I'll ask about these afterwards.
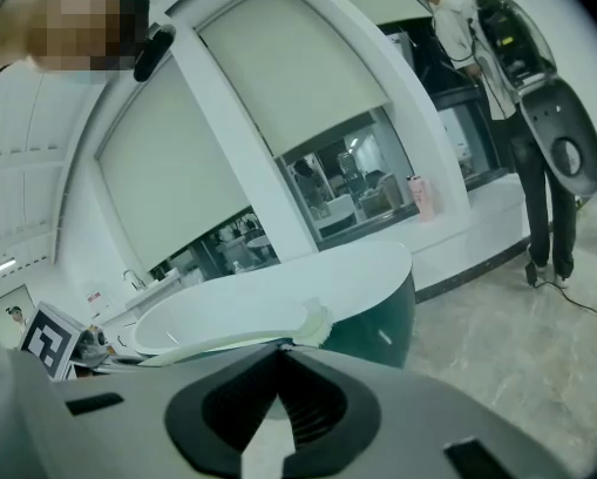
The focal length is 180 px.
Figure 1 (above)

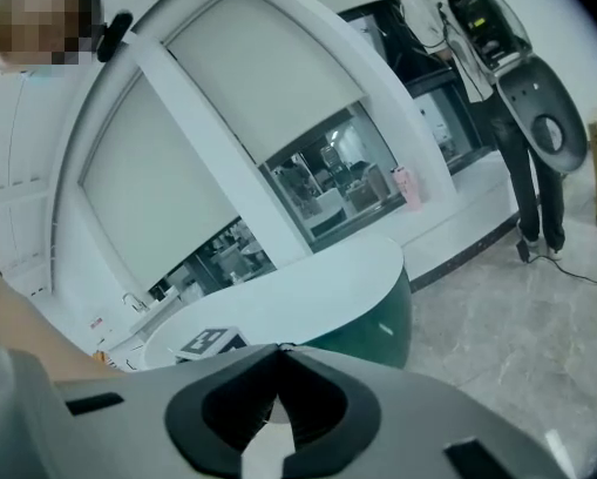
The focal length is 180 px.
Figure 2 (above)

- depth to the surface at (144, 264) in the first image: 1.44 m
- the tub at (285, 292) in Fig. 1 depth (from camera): 0.95 m
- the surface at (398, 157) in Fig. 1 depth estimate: 1.12 m
